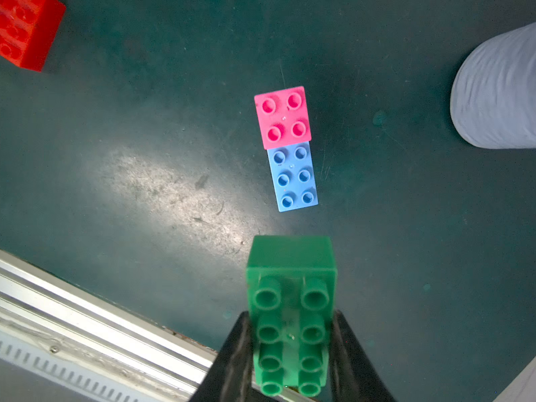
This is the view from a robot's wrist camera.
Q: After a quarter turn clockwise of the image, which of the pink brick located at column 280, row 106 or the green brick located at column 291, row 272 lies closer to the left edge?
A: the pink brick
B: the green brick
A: B
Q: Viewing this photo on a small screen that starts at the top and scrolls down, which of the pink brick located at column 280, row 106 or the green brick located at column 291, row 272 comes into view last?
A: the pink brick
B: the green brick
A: B
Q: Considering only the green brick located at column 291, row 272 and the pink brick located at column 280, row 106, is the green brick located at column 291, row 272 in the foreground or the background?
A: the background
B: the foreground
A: B
